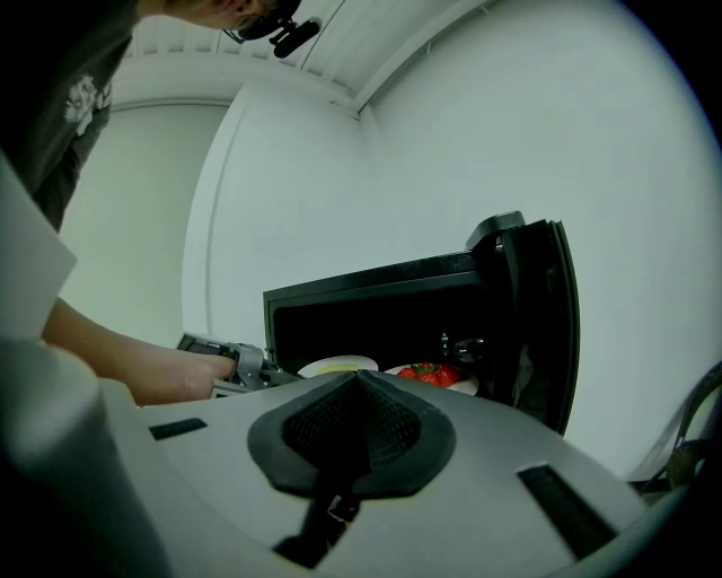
From the camera, how far is the spot at (272, 261), in centimeters? Answer: 66.2 cm
How far do you reckon the spot at (480, 199) is from the spot at (295, 241), in centimeters? Answer: 86.0 cm
Determine whether the spot at (257, 150) is located at a distance greater than 40 cm from the camera. Answer: yes
What distance separates the spot at (295, 241) from the camera, in centimeters? Answer: 72.5 cm
Say whether the spot at (480, 199) is located less than 30 cm from the camera that shot this. Answer: no
